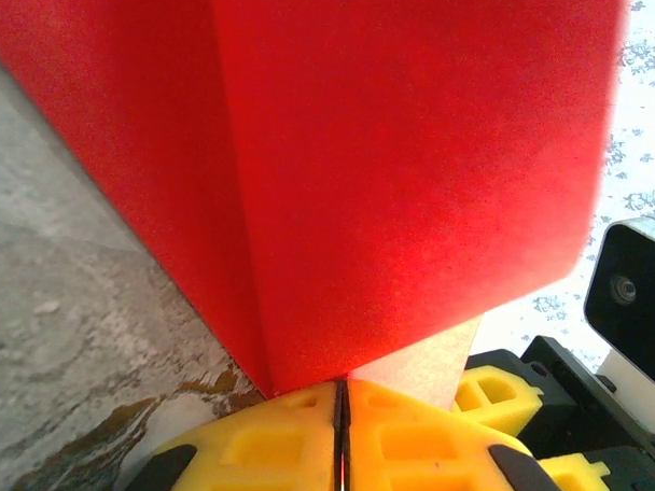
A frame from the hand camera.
<question>Camera-to-point <373, 233> range (cm)? Tell me briefly.</question>
<answer>Point <373, 233> sits about 7.2 cm away.</answer>
<question>How much more remote from the camera is point <638, 327> than point <465, 76> (cm)? Tell me briefly.</question>
<answer>About 6.3 cm further away.</answer>
<question>Find the depth of point <486, 155>. I need it in cm. Tell me briefly.</question>
<answer>Approximately 7.5 cm.</answer>
<question>Tell me how far into the scene point <236, 379> sits, measured from the camera. I need it in cm. Tell me briefly.</question>
<answer>Roughly 7.5 cm.</answer>
